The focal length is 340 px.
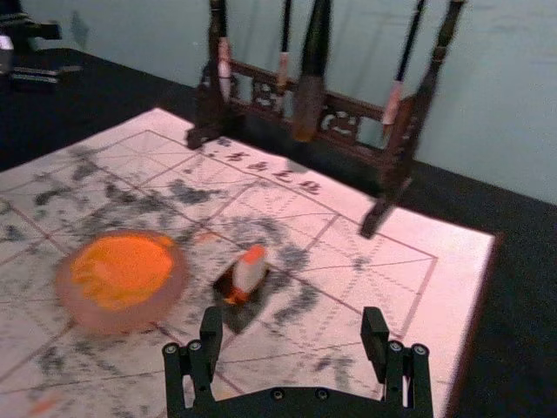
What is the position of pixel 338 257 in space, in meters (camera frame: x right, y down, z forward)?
(0.056, 0.043, 0.310)

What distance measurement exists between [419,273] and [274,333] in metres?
0.139

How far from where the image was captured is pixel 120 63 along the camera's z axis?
0.685 meters

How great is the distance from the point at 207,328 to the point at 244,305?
0.084 metres

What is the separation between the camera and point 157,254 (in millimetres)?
280

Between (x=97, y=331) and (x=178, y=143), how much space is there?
0.278m

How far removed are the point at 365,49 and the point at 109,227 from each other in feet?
1.165

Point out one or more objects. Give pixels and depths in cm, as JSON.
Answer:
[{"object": "block", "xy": [250, 269], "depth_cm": 20.2}, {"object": "ink dish", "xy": [120, 280], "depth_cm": 25.9}]

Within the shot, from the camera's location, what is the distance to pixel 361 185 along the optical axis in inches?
15.51

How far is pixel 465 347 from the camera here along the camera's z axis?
24.8 centimetres

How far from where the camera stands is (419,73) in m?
0.394

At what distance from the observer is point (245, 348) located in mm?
242

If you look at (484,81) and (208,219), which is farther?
(484,81)

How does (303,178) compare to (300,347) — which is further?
(303,178)

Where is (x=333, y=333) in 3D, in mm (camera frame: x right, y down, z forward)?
(42, 92, 253)

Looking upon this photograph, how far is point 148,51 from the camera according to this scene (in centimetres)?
62.6

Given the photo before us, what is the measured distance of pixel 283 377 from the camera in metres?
0.227

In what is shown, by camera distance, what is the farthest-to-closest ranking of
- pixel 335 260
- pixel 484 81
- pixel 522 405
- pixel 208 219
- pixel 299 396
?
pixel 484 81 > pixel 208 219 > pixel 335 260 > pixel 522 405 > pixel 299 396
